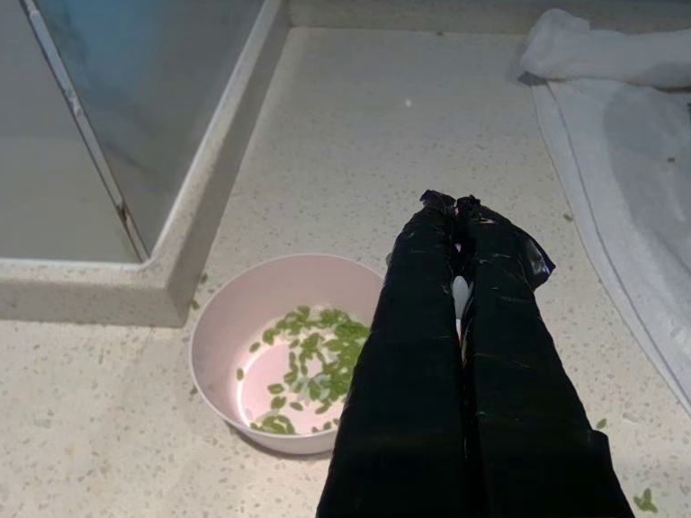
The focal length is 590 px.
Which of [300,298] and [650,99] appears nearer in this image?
[300,298]

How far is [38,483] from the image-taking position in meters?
0.316

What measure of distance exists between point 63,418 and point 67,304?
71 mm

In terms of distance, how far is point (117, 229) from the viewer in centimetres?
34.2

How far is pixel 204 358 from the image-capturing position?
1.067 ft

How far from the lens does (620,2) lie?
596 mm

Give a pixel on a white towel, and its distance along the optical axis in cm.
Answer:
(654,234), 40.6 cm

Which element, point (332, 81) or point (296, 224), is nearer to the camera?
point (296, 224)

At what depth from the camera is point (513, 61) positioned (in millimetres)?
580

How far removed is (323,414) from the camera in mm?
326

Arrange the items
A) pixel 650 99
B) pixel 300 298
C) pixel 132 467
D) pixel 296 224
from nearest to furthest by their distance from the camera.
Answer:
pixel 132 467, pixel 300 298, pixel 296 224, pixel 650 99

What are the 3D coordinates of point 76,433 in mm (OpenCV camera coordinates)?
(-147, 96, 334)

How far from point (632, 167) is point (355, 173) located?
22.3 cm

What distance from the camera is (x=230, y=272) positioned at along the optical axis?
409 millimetres

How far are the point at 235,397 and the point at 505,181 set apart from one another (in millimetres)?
267

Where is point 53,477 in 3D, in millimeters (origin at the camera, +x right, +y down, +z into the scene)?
(-152, 115, 318)

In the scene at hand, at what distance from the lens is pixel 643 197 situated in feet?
1.417

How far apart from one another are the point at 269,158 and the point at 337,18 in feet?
0.777

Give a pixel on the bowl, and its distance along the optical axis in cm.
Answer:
(268, 314), 36.7 cm
